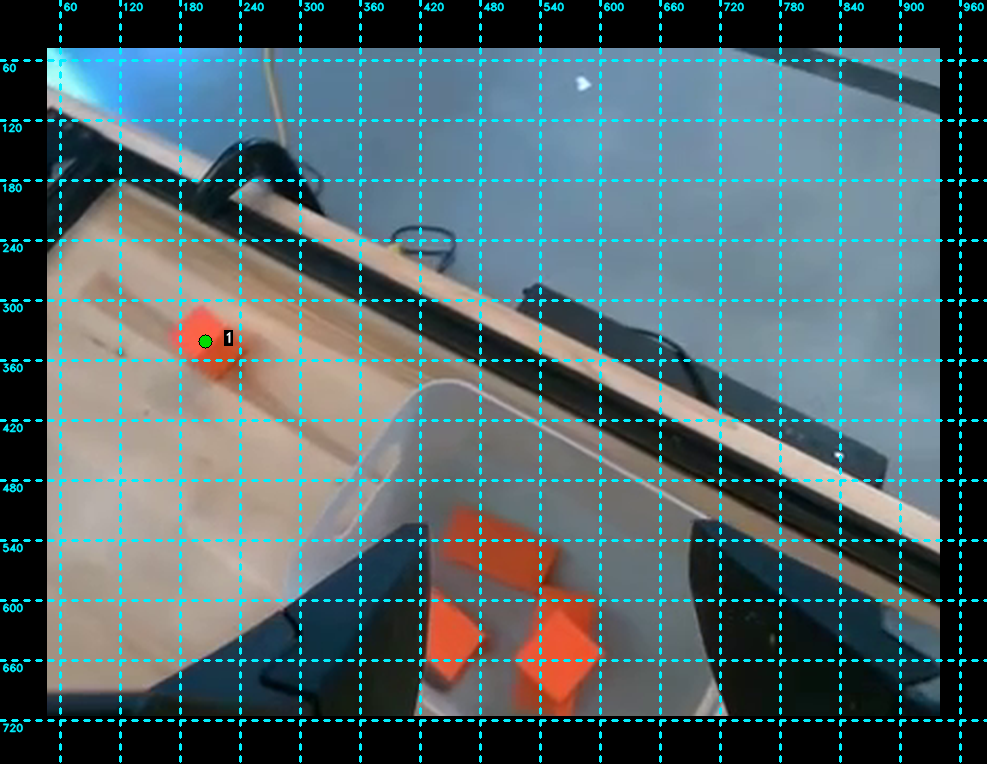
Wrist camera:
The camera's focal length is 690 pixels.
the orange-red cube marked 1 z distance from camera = 44 cm
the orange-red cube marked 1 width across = 5 cm
